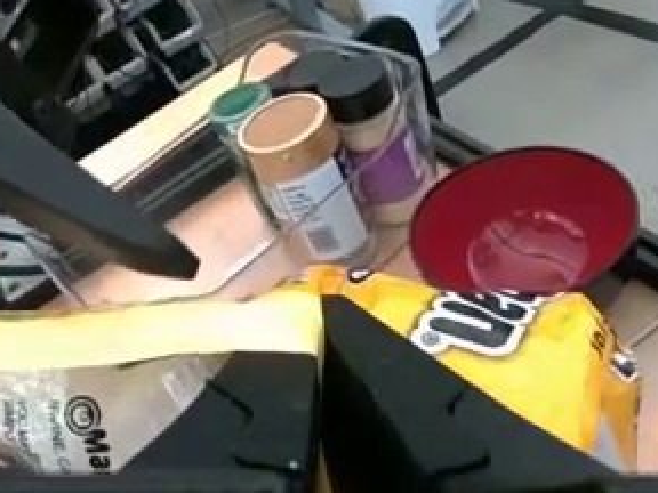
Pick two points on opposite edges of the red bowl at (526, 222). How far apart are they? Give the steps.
True span ≈ 11.1 cm
Edges: (412, 220), (638, 220)
Span in pixels = 638 − 412 = 226 px
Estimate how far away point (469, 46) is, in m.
2.194
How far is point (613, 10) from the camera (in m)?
2.036
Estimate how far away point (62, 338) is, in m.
0.102
